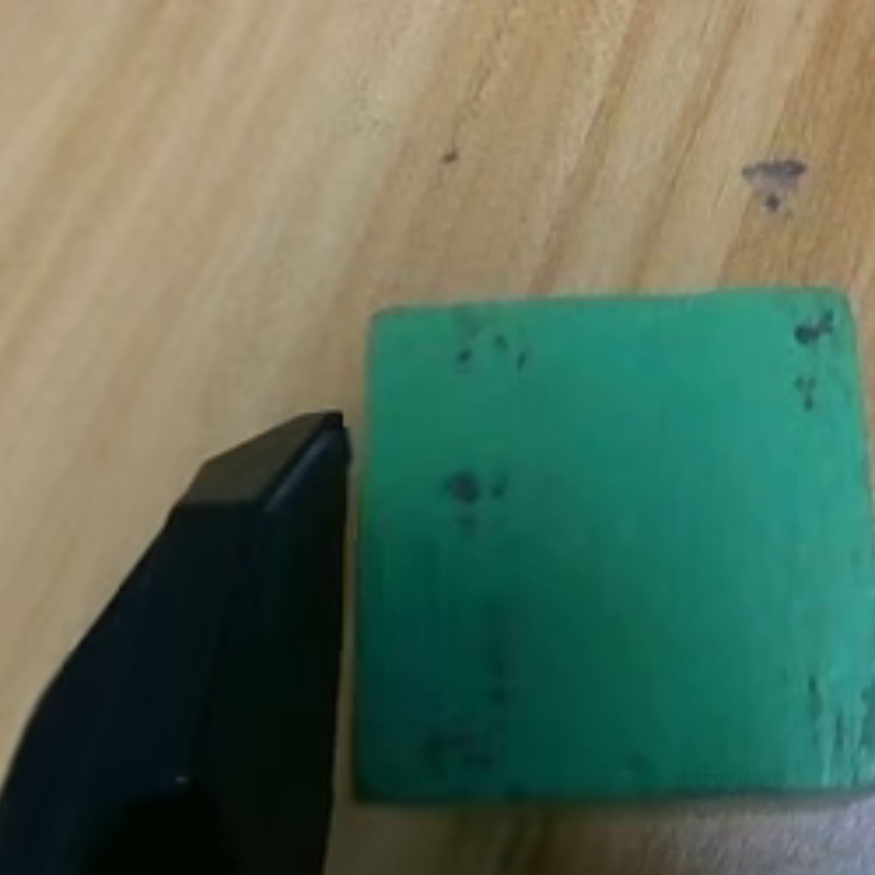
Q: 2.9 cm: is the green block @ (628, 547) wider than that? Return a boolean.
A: true
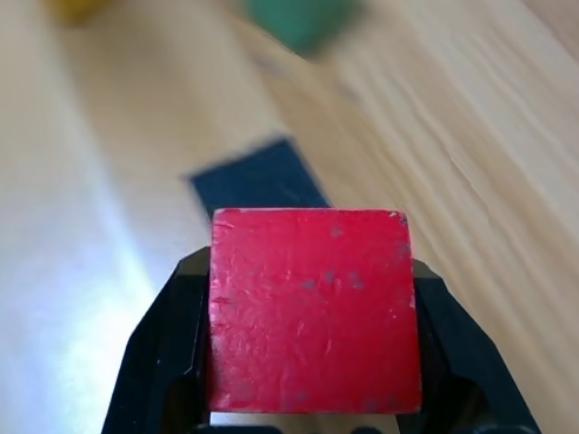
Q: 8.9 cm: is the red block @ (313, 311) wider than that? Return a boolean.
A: false
